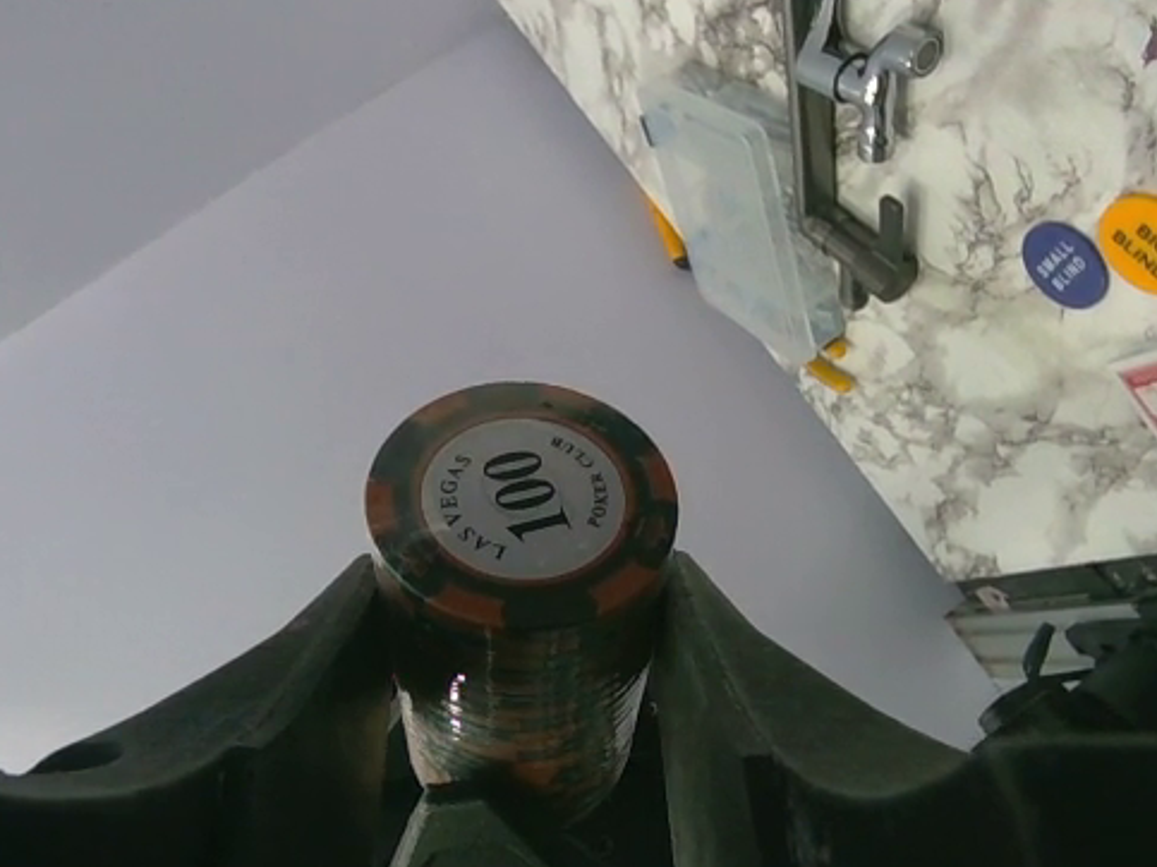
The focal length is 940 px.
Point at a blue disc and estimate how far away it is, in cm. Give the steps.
Position in the image: (1059, 257)
Edges: (1030, 229), (1101, 300)
Size in the image = sqrt((1101 - 1030)**2 + (300 - 229)**2) = 100 px
Physical size ~ 4.9 cm
Depth = focal length * physical size / size in the image = 940 * 4.9 / 100 = 46.1 cm
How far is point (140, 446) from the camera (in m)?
0.890
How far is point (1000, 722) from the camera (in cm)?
55.7
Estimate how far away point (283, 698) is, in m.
0.090
